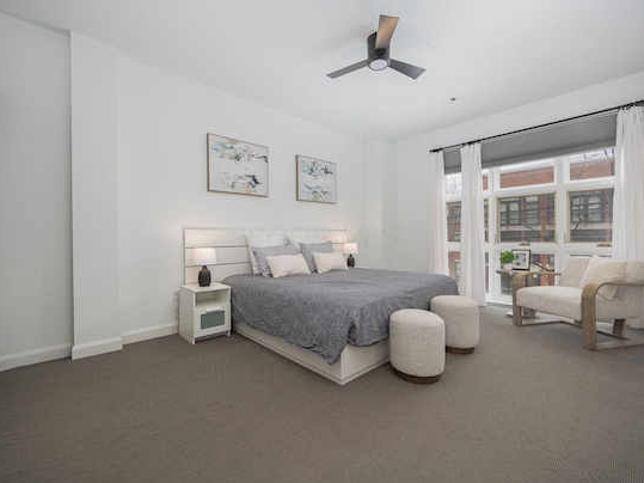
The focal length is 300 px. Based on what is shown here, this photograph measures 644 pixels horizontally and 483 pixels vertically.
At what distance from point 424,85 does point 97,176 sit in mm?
3675

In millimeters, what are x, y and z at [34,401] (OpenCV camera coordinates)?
(-1918, 1060, 2015)

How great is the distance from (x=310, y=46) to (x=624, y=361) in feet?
13.0

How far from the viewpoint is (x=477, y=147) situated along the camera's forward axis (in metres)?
4.59

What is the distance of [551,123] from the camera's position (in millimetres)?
3913

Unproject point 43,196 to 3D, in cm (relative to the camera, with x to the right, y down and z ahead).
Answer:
(-246, -40, 264)

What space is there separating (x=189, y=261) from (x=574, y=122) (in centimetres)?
505

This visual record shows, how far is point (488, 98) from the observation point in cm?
398

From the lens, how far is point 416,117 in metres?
4.65

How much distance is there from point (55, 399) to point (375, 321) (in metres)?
2.27

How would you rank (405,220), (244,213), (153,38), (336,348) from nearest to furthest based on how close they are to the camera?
(336,348) → (153,38) → (244,213) → (405,220)

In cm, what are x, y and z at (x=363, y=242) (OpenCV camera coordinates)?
(80, 1, 575)

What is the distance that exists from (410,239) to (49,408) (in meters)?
5.06

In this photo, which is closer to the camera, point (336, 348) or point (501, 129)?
point (336, 348)

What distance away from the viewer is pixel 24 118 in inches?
101

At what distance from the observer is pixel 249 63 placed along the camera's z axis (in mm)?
3159

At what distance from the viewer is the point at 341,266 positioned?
4.25 meters

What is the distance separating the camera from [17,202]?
2.53 metres

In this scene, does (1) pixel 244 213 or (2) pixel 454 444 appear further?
(1) pixel 244 213

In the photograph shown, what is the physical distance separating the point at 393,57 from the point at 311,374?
3172 mm

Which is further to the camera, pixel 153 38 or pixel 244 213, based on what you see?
pixel 244 213

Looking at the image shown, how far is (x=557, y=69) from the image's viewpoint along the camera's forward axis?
10.8ft

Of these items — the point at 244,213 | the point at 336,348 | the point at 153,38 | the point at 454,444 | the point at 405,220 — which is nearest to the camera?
the point at 454,444
